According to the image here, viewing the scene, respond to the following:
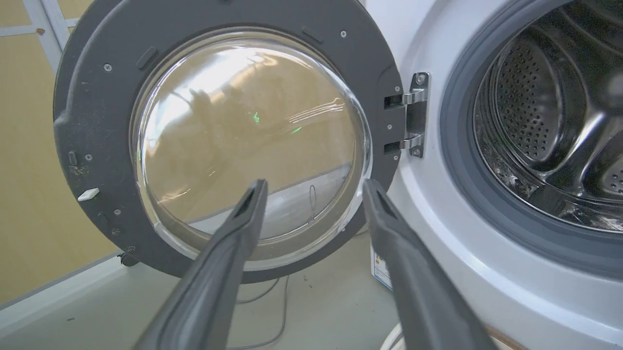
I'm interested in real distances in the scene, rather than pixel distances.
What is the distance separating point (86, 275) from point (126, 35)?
0.905 meters

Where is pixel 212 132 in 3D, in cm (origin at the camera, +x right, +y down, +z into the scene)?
(-11.6, -5.0, 28.4)

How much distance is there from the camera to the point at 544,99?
20.68 inches

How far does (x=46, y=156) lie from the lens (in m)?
0.625

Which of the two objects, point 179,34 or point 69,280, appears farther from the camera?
point 69,280

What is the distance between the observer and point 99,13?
0.234m

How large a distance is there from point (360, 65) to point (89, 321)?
951 mm

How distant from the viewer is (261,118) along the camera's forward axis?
0.964ft

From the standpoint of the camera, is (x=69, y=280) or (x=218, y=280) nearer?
(x=218, y=280)

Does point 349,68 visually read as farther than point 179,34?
Yes

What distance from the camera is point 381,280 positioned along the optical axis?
63.4 centimetres

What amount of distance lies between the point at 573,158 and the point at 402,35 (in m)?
0.515

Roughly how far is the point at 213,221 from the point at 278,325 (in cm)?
43.7

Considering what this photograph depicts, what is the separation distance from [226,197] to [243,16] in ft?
0.696

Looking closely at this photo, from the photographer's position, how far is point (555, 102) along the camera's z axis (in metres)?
0.511

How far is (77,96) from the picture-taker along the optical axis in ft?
0.791

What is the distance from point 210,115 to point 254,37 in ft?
0.333

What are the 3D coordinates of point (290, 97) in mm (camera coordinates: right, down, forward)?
(-25, -95, 296)

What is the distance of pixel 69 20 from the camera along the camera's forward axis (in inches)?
22.03

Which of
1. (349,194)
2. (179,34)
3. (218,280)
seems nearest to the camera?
(218,280)

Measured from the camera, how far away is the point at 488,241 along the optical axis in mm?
371

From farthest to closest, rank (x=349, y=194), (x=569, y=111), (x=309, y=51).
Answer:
(x=569, y=111) → (x=349, y=194) → (x=309, y=51)

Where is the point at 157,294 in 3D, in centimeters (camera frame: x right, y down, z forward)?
(-46.7, 36.8, 72.1)
